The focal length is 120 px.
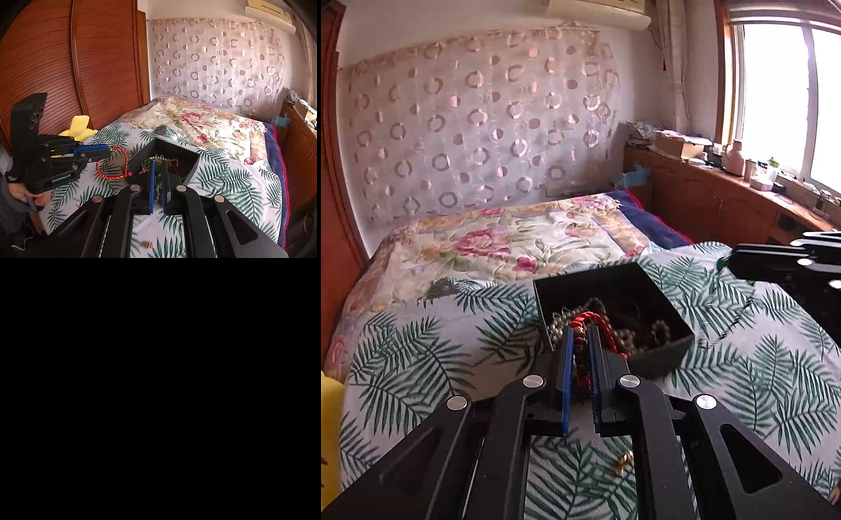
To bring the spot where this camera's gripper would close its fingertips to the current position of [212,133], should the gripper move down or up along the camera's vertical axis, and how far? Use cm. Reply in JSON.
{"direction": "up", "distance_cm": 4.1}

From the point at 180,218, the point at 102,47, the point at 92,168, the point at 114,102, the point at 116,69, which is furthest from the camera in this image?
the point at 114,102

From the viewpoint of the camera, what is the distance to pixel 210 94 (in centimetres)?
179.3

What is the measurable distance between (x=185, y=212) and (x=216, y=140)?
0.857 meters

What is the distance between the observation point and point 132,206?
2.63 inches

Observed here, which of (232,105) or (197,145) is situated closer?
(197,145)

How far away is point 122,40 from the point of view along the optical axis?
881mm

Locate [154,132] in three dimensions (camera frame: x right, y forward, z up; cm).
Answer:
(-2.3, 92.2, 1.1)

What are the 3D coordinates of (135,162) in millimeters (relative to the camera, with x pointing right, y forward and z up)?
(-52, 276, -65)

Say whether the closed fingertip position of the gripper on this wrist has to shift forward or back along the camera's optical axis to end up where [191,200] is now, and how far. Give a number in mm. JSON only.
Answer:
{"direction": "back", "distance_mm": 62}

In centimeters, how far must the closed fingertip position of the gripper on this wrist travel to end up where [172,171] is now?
16.4

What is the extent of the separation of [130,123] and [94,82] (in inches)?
18.16

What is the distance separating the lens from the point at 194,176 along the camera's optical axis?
10.74 inches

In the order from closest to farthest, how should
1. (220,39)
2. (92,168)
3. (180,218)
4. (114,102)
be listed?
(180,218)
(92,168)
(114,102)
(220,39)

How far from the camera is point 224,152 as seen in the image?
0.634m

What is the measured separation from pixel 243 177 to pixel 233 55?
1.842 m

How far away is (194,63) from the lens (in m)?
1.660

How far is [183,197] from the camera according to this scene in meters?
0.073

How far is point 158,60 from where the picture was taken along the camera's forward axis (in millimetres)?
1919

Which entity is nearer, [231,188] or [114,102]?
[231,188]

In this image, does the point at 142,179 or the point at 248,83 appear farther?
the point at 248,83

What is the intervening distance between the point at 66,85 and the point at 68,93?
0.218 ft

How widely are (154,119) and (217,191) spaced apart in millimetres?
883

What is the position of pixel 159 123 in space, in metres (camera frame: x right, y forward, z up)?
(0.007, 1.026, 0.088)

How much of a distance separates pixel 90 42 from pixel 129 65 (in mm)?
508

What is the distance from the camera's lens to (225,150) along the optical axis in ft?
2.322

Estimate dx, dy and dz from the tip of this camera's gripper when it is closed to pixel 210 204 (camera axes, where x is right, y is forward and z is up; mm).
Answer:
(34, -64, -10)
